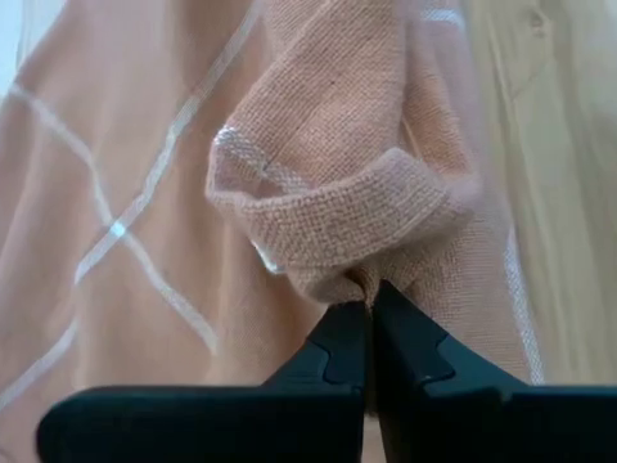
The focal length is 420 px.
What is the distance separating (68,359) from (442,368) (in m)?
0.22

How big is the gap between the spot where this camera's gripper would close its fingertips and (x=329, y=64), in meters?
0.07

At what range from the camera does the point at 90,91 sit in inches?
10.27

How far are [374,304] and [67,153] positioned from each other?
0.23m

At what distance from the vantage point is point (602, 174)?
0.502ft

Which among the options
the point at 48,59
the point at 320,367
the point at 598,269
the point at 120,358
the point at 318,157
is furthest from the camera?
the point at 48,59

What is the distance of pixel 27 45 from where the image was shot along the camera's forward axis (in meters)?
0.29

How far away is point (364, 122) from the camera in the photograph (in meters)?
0.11

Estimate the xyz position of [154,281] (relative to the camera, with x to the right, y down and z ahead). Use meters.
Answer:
(-0.077, 0.025, 0.210)

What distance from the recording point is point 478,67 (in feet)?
0.58

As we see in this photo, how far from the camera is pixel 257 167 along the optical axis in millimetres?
115

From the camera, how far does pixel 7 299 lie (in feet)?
0.77

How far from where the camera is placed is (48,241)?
237 millimetres

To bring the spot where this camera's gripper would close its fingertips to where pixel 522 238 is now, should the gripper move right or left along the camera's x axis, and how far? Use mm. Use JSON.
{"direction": "right", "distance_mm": 69}

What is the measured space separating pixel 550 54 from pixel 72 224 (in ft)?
0.83

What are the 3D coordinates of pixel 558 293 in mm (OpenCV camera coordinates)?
(92, 23, 150)

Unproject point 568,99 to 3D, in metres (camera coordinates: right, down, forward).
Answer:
(0.104, -0.053, 0.163)

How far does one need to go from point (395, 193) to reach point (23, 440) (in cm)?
23.4

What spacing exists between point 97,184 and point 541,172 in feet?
0.74

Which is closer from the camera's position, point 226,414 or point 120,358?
point 226,414

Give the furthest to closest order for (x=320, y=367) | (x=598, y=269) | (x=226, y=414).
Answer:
1. (x=598, y=269)
2. (x=320, y=367)
3. (x=226, y=414)

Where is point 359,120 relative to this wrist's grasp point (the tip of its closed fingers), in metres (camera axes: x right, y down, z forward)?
(0.000, -0.050, 0.002)

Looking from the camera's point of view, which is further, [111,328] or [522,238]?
[111,328]

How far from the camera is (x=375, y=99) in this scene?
0.11m

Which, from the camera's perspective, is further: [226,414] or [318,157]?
[318,157]

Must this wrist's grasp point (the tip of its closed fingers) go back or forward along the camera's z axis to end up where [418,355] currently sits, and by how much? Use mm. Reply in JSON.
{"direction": "back", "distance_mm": 41}

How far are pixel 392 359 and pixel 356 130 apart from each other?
0.06m
